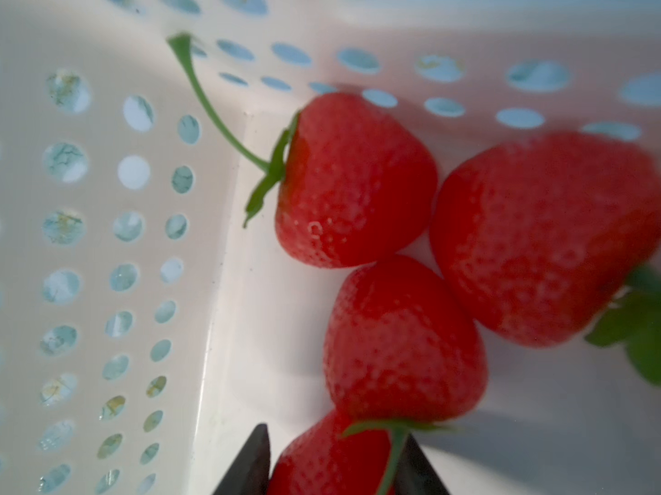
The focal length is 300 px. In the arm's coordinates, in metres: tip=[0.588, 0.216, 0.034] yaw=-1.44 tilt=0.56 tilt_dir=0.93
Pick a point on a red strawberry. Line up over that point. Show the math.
Red strawberry: at (327, 473)
Going straight down, the gripper lands at: (322, 441)
Error right in the picture ≈ 0.011 m
Error up in the picture ≈ 0.007 m (as if seen from straight overhead; perspective puts the point's pixel below the landing spot)
Picture right, in the arm's axes = (cos(yaw), sin(yaw)) = (cos(-1.44), sin(-1.44)) = (0.130, -0.991)
Picture up, in the arm's axes = (-sin(yaw), cos(yaw)) = (0.991, 0.130)
Move = error right × picture right + error up × picture up = 0.011 × (0.130, -0.991) + 0.007 × (0.991, 0.130) = (0.008, -0.010) m
Target = tip + move = (0.588, 0.216) + (0.008, -0.010) = (0.596, 0.206) m
Distance to move = √(0.008² + (-0.010)²) = 0.013 m
Lined up before the move (within 0.02 m)? 0.013 < 0.02, so yes
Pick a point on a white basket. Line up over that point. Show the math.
White basket: at (585, 458)
Going straight down, the gripper lands at: (322, 441)
Error right in the picture ≈ 0.068 m
Error up in the picture ≈ 0.007 m (as if seen from straight overhead; perspective puts the point's pixel below the landing spot)
Picture right, in the arm's axes = (cos(yaw), sin(yaw)) = (cos(-1.44), sin(-1.44)) = (0.130, -0.991)
Picture up, in the arm's axes = (-sin(yaw), cos(yaw)) = (0.991, 0.130)
Move = error right × picture right + error up × picture up = 0.068 × (0.130, -0.991) + 0.007 × (0.991, 0.130) = (0.016, -0.066) m
Target = tip + move = (0.588, 0.216) + (0.016, -0.066) = (0.604, 0.150) m
Distance to move = √(0.016² + (-0.066)²) = 0.068 m
Lined up before the move (within 0.02 m)? 0.068 ≥ 0.02, so no
